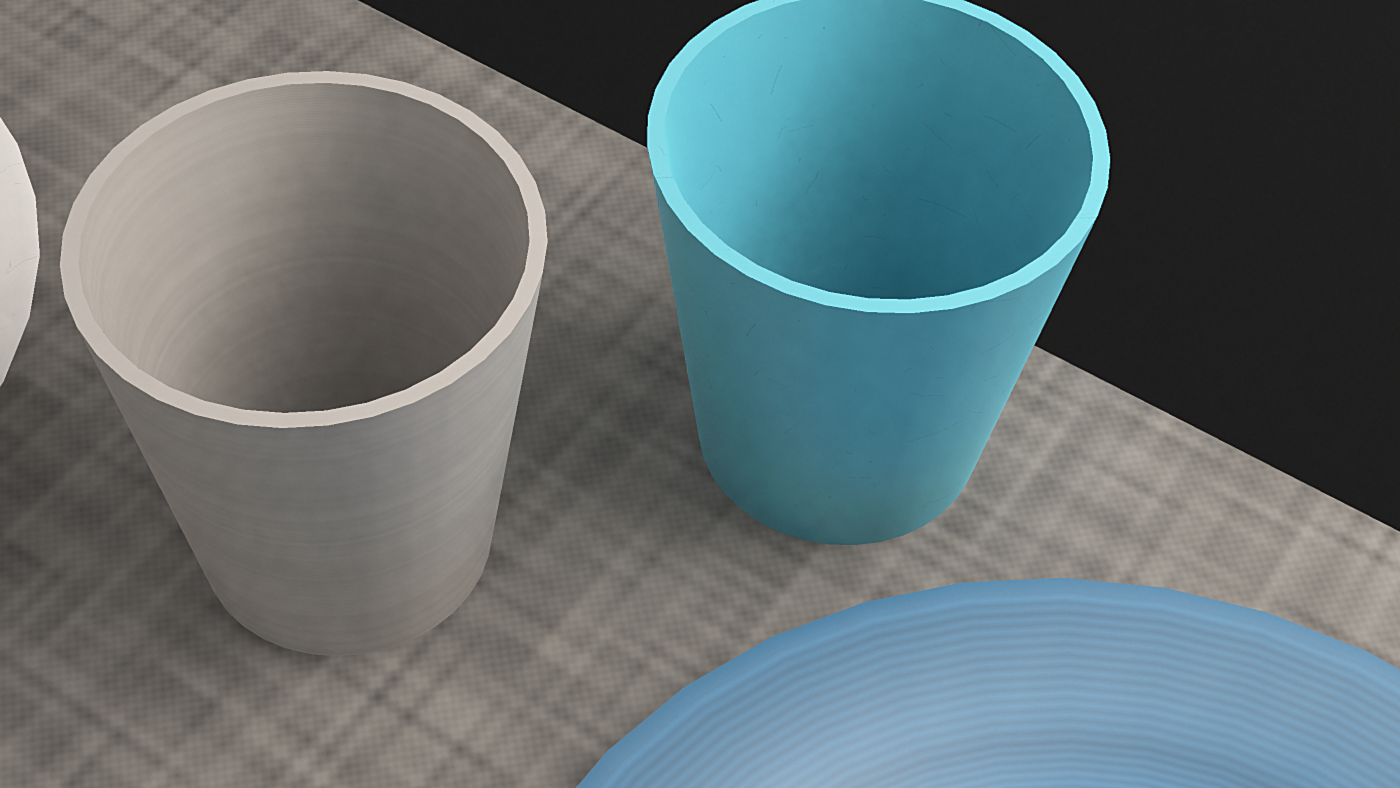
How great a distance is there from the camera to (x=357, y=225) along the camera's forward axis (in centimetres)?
42.8

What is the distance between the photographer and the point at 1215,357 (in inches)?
38.77

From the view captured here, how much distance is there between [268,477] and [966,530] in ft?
0.491

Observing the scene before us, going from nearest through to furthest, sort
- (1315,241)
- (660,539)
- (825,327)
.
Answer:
(825,327) < (660,539) < (1315,241)

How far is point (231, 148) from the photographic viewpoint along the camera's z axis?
16.17 inches

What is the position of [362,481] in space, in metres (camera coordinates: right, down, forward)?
(-0.056, 0.014, 0.377)

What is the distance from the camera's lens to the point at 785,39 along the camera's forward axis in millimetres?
432

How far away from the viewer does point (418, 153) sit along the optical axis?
41.3cm

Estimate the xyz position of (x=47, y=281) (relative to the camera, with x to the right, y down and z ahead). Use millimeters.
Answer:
(-139, -24, 488)

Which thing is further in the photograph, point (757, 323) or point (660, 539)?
point (660, 539)

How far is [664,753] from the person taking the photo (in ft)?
1.323

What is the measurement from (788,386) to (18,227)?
172 mm

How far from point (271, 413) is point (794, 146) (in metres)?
0.135

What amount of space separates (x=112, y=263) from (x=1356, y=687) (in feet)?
0.770

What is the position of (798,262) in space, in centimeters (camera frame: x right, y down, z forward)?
(2.0, -2.7, 47.1)

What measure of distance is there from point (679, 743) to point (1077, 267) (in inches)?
24.69

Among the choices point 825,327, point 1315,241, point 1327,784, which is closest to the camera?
point 825,327

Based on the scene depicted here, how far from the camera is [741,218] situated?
0.454 m

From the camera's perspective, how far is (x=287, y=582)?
406 millimetres

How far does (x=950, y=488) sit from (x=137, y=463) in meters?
0.162

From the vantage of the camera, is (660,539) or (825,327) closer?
(825,327)

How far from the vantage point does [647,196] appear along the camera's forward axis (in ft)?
1.675

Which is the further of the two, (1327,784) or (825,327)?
(1327,784)
